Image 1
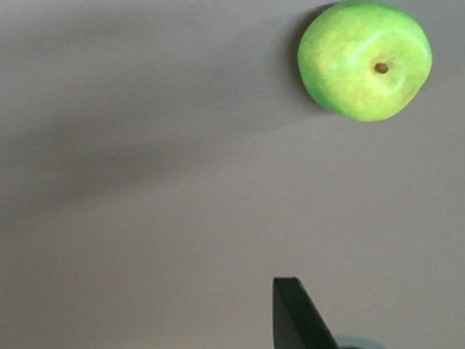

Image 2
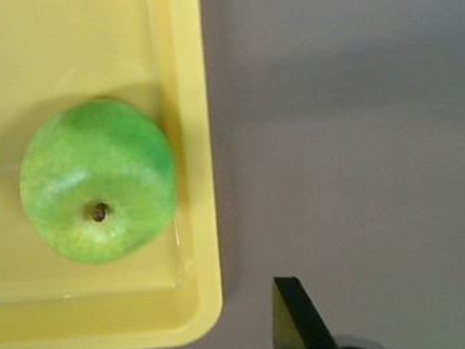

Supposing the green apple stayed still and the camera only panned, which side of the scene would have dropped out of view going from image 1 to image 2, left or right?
Left
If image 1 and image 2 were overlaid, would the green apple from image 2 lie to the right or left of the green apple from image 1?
Left
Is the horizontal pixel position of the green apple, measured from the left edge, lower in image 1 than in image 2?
No
